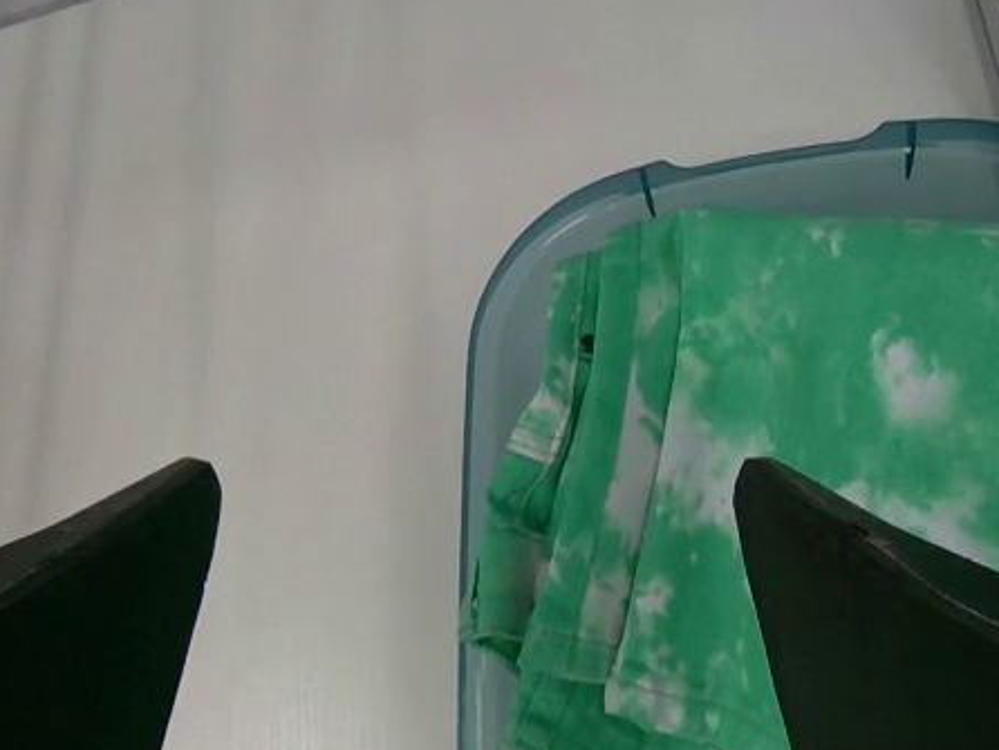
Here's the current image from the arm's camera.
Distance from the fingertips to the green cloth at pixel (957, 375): 19.2 centimetres.
